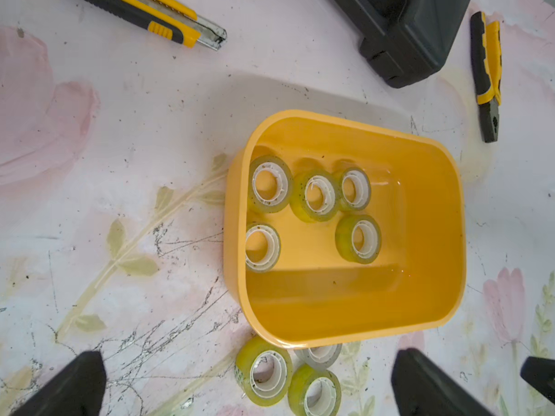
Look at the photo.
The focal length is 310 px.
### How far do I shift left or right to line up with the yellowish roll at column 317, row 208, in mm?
66 right

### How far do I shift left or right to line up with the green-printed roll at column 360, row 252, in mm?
113 right

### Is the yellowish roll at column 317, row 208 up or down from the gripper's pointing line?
down

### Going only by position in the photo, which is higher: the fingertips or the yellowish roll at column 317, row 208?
the yellowish roll at column 317, row 208

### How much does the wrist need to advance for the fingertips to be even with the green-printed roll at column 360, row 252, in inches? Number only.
7.6

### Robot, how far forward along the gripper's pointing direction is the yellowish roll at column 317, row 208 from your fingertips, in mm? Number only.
200

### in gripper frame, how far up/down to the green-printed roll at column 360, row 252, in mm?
104 down

